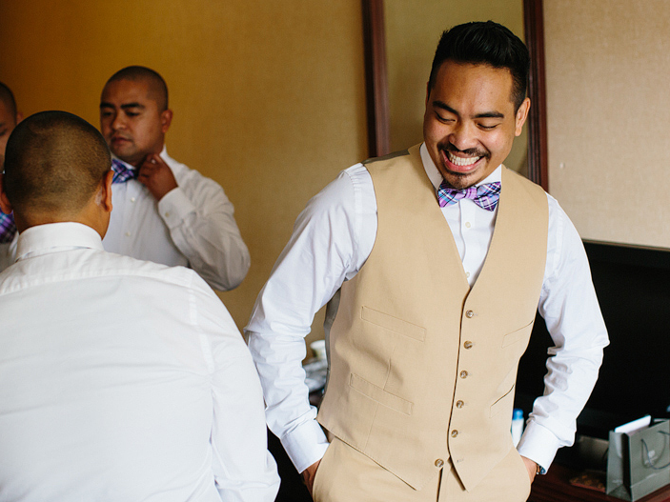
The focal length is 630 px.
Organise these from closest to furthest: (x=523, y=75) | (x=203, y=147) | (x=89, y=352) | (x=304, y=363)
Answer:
1. (x=89, y=352)
2. (x=523, y=75)
3. (x=304, y=363)
4. (x=203, y=147)

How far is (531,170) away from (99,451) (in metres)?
1.63

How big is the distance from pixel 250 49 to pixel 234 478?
89.6 inches

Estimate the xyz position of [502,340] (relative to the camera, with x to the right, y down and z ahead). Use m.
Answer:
(0.36, 0.19, 1.36)

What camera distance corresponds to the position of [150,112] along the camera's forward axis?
2254 mm

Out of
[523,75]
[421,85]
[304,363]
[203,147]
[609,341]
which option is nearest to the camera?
[523,75]

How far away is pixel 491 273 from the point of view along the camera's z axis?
4.37 feet

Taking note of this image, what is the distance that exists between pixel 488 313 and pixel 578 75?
1.05 metres

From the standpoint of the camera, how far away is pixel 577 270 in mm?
1503

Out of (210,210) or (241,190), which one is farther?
(241,190)

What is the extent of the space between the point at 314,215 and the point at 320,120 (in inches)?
56.1

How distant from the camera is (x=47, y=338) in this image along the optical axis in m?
0.90

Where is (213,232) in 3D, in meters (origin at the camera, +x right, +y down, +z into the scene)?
(-0.42, -0.06, 2.20)

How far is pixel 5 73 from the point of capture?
507 centimetres

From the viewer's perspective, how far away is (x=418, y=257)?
1.29 meters

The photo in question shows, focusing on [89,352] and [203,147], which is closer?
[89,352]

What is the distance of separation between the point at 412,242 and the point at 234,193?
1.95 m

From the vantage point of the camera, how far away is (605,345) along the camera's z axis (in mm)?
1567

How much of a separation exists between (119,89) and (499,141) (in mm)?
1482

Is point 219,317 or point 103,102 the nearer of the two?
point 219,317

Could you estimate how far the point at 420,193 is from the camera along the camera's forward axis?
1355 millimetres

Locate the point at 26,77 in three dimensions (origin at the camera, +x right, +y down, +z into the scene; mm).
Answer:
(-2383, -1338, 4875)

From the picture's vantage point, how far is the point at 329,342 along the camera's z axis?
1421 millimetres
